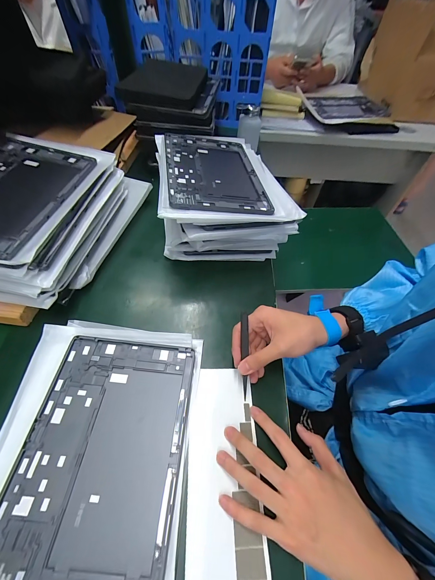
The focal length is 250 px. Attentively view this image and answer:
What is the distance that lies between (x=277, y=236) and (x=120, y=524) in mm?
411

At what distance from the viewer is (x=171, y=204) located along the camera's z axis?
0.356 m

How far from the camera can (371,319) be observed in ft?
1.106

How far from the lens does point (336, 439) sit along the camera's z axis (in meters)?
0.388

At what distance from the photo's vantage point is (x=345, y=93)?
3.691ft

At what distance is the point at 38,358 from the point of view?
31.9 centimetres

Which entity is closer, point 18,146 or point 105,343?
point 105,343

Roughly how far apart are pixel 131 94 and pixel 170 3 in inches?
15.20

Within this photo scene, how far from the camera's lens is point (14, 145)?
1.422 feet

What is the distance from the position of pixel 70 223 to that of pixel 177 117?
0.337m

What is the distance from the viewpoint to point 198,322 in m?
0.381

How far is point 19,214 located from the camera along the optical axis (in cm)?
34.4

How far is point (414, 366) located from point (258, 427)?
0.184 meters

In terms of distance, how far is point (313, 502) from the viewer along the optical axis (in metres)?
0.234

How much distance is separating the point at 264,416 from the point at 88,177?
45.6 centimetres

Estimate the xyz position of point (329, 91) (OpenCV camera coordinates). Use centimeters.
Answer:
(48.4, -86.2, 106.4)

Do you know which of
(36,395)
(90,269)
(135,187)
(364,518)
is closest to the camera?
(364,518)

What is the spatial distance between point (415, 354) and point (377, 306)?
90 millimetres

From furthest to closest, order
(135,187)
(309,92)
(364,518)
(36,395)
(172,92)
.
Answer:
1. (309,92)
2. (172,92)
3. (135,187)
4. (36,395)
5. (364,518)

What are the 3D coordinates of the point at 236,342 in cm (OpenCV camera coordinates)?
(2.5, 7.0, 32.6)

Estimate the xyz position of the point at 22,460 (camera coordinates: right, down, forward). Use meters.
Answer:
(-0.204, 0.179, 0.257)

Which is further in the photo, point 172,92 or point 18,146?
point 172,92

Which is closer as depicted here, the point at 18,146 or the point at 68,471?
the point at 68,471
